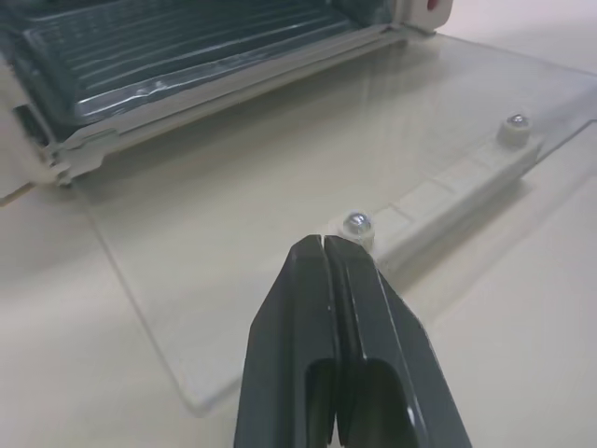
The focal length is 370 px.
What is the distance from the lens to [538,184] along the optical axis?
0.177 meters

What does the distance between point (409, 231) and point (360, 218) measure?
2.7cm

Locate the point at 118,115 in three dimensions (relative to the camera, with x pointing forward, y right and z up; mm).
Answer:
(176, -87, 53)

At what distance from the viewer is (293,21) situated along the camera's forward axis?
276mm

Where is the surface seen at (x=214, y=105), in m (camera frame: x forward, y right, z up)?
(0.199, -0.046, 0.066)

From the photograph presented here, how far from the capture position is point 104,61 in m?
0.227

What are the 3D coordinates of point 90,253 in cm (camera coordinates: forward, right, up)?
(16.2, -9.2, -1.2)

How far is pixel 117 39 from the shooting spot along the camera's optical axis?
0.246m

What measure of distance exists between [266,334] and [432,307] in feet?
0.294

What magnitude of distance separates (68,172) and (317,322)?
165 mm

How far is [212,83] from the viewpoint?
7.61 inches

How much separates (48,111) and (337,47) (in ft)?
0.555

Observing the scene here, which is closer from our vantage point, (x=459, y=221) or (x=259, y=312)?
(x=259, y=312)

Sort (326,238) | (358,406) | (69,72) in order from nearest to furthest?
(358,406) < (326,238) < (69,72)

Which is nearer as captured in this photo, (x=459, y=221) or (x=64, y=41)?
(x=459, y=221)

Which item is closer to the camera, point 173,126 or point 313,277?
point 313,277

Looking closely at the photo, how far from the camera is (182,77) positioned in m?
0.210

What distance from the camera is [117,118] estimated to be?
0.175m

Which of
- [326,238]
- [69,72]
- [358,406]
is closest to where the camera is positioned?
[358,406]

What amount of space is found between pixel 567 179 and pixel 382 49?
0.591 feet

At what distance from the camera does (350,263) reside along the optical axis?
7.5 centimetres

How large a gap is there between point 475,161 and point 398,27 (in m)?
0.153

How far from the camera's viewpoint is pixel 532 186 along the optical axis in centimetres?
17.6
